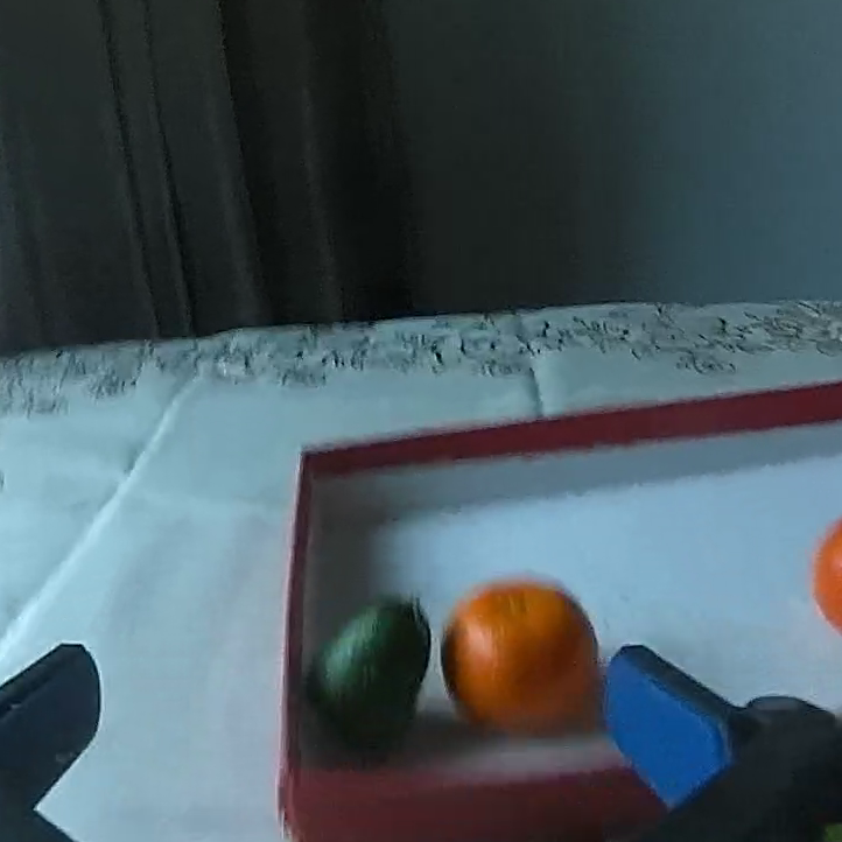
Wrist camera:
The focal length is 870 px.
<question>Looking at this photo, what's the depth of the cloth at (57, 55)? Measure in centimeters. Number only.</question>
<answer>72.4</answer>
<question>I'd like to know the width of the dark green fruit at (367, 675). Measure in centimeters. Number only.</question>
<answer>2.8</answer>
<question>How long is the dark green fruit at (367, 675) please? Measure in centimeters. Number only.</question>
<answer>4.1</answer>
